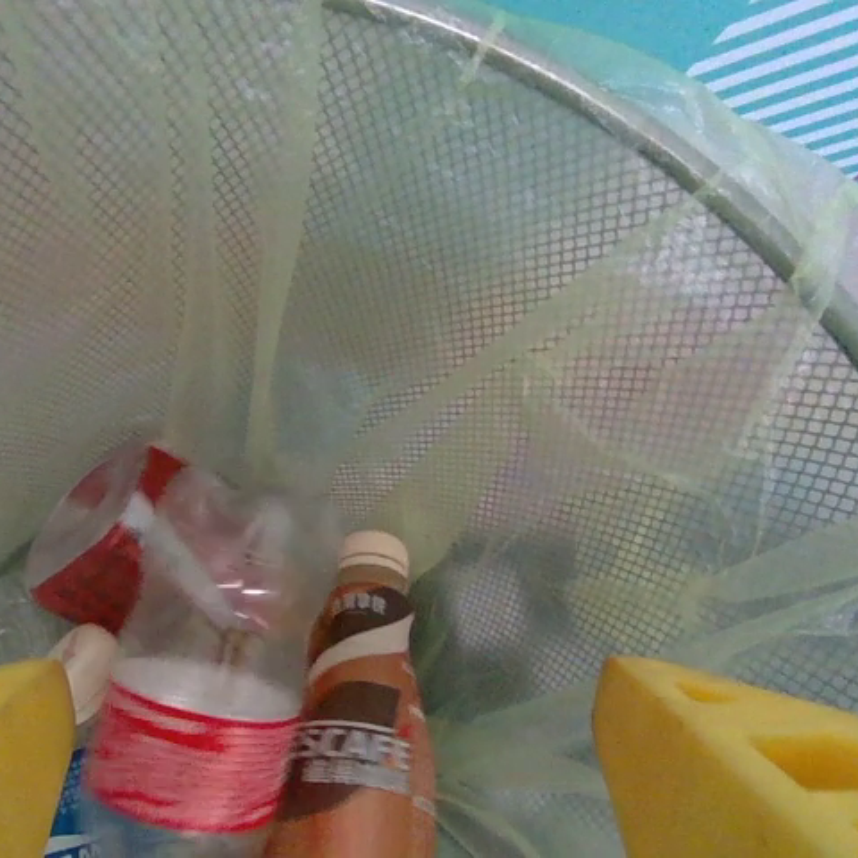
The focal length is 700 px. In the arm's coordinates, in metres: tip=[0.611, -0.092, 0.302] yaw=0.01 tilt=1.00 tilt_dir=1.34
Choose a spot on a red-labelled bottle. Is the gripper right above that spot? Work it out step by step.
Red-labelled bottle: pixel (186, 760)
Where the gripper would land: (174, 762)
Offset right in the picture ≈ 0.003 m
Offset up in the picture ≈ 0.000 m
Picture right, in the arm's axes = (cos(yaw), sin(yaw)) = (cos(0.01), sin(0.01)) = (1.000, 0.010)
Picture up, in the arm's axes = (-sin(yaw), cos(yaw)) = (-0.010, 1.000)
Move = offset right × picture right + offset up × picture up = 0.003 × (1.000, 0.010) + 0.000 × (-0.010, 1.000) = (0.003, 0.000) m
Target = tip + move = (0.611, -0.092) + (0.003, 0.000) = (0.614, -0.092) m
Distance to move = √(0.003² + 0.000²) = 0.003 m
Lined up (within 0.02 m)? 0.003 < 0.02, so yes
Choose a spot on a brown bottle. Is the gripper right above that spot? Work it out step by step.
Brown bottle: pixel (365, 751)
Where the gripper would land: (174, 762)
Offset right in the picture ≈ 0.065 m
Offset up in the picture ≈ 0.004 m
Picture right, in the arm's axes = (cos(yaw), sin(yaw)) = (cos(0.01), sin(0.01)) = (1.000, 0.010)
Picture up, in the arm's axes = (-sin(yaw), cos(yaw)) = (-0.010, 1.000)
Move = offset right × picture right + offset up × picture up = 0.065 × (1.000, 0.010) + 0.004 × (-0.010, 1.000) = (0.065, 0.005) m
Target = tip + move = (0.611, -0.092) + (0.065, 0.005) = (0.676, -0.087) m
Distance to move = √(0.065² + 0.005²) = 0.065 m
Lined up (within 0.02 m)? 0.065 ≥ 0.02, so no
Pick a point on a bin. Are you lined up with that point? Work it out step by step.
Bin: pixel (571, 358)
Where the gripper would land: (174, 762)
Offset right in the picture ≈ 0.088 m
Offset up in the picture ≈ 0.100 m
Picture right, in the arm's axes = (cos(yaw), sin(yaw)) = (cos(0.01), sin(0.01)) = (1.000, 0.010)
Picture up, in the arm's axes = (-sin(yaw), cos(yaw)) = (-0.010, 1.000)
Move = offset right × picture right + offset up × picture up = 0.088 × (1.000, 0.010) + 0.100 × (-0.010, 1.000) = (0.087, 0.101) m
Target = tip + move = (0.611, -0.092) + (0.087, 0.101) = (0.698, 0.009) m
Distance to move = √(0.087² + 0.101²) = 0.133 m
Lined up (within 0.02 m)? 0.133 ≥ 0.02, so no
